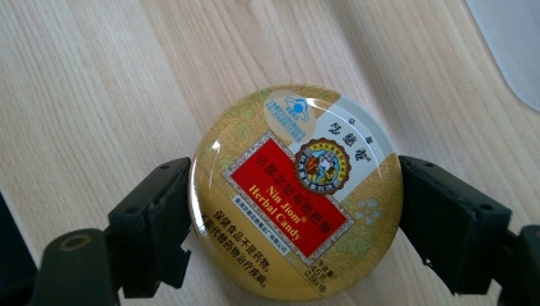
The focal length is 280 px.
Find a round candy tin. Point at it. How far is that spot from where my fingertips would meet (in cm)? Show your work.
Where the fingertips would meet: at (291, 169), depth ≈ 11.2 cm
Round candy tin: at (297, 188), depth ≈ 8.2 cm
Ahead = object depth − fingertip depth = 8.2 − 11.2 = -3.0 cm
Right of the fingertips ≈ -0.1 cm
Down from the fingertips ≈ 0.4 cm
Distance = √(ahead² + right² + down²) = √((-3.0)² + (-0.1)² + 0.4²) = 3.0 cm
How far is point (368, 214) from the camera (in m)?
0.082
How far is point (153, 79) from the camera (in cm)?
11.1
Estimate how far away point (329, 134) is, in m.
0.082
